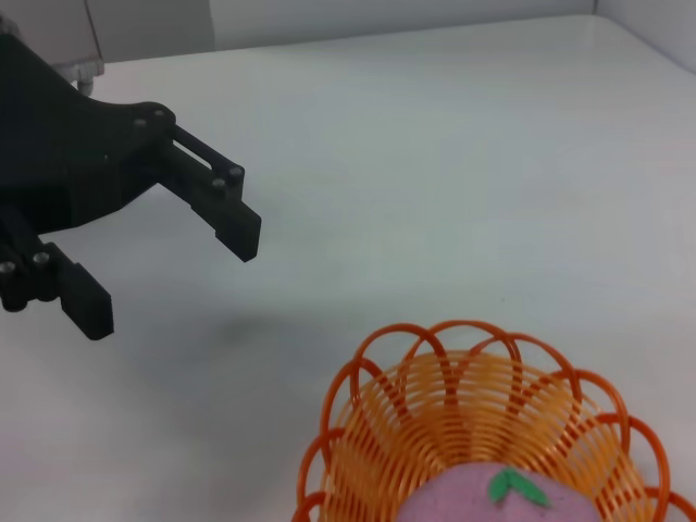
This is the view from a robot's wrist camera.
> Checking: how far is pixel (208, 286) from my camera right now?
372 mm
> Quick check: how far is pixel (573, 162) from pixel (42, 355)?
356 mm
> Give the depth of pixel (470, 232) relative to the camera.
404 mm
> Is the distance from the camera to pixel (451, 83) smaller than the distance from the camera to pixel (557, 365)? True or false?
false
